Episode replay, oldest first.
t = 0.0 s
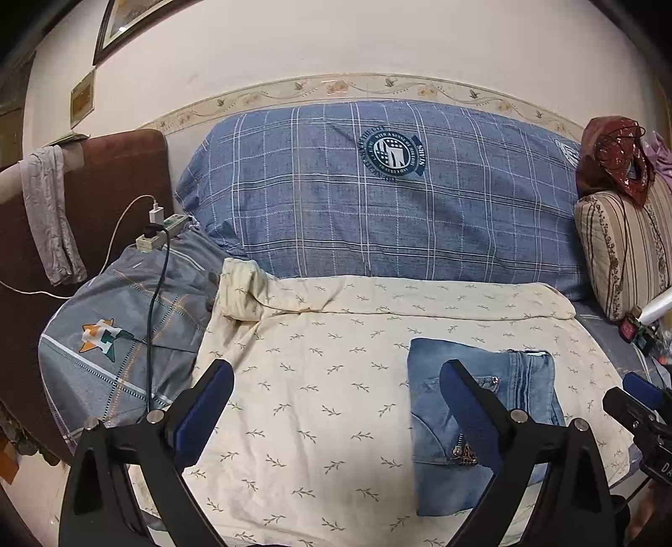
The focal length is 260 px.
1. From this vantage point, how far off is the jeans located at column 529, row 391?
23.3 cm.
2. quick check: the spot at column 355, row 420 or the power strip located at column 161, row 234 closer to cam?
The spot at column 355, row 420.
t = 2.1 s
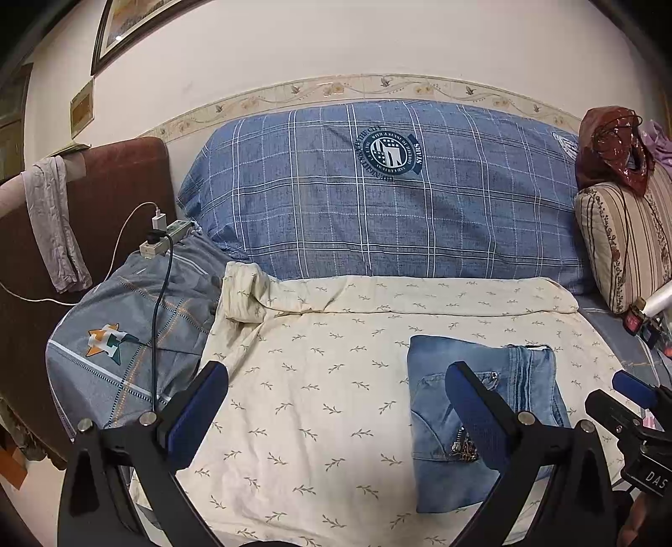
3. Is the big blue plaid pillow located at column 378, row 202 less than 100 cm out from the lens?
Yes.
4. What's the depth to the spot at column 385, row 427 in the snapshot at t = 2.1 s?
28.6 cm.
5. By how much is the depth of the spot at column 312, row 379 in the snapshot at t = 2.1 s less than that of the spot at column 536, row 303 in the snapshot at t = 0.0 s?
7.2 cm.
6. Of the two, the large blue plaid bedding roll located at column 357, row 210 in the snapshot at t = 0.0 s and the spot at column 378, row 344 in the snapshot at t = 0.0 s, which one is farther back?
The large blue plaid bedding roll located at column 357, row 210 in the snapshot at t = 0.0 s.
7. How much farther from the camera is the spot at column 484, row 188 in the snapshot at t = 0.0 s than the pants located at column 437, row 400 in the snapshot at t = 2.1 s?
24.6 cm.
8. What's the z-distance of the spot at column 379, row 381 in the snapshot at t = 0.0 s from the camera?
35.2 cm.
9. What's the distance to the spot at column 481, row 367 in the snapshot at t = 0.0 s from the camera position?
27.2 cm.
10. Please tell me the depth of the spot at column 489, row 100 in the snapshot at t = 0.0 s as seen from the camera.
59.4 cm.
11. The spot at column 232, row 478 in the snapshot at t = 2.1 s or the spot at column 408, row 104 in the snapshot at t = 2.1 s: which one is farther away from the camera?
The spot at column 408, row 104 in the snapshot at t = 2.1 s.
